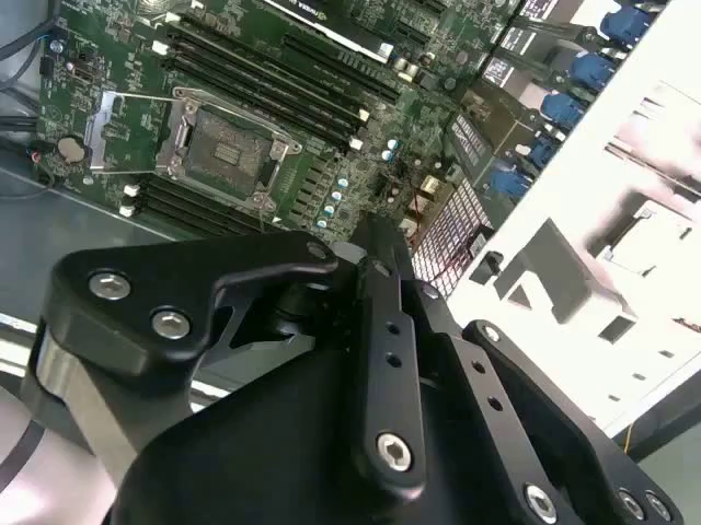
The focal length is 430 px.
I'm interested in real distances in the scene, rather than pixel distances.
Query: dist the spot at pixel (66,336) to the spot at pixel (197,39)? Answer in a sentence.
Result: A string stretched from the spot at pixel (66,336) to the spot at pixel (197,39) would measure 29.0 cm.
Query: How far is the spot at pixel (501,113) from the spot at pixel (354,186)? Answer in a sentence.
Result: The estimated distance from the spot at pixel (354,186) to the spot at pixel (501,113) is 14.3 cm.
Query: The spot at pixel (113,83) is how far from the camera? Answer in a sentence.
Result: The picture puts the spot at pixel (113,83) at a depth of 31.9 cm.
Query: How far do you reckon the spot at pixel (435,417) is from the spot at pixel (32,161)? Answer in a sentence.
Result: The straight-line distance between the spot at pixel (435,417) and the spot at pixel (32,161) is 42.0 cm.
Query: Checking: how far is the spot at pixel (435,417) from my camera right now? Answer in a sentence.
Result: In camera coordinates, the spot at pixel (435,417) has a depth of 8.4 cm.
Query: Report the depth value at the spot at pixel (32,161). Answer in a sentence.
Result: The z-distance from the camera to the spot at pixel (32,161) is 36.7 cm.
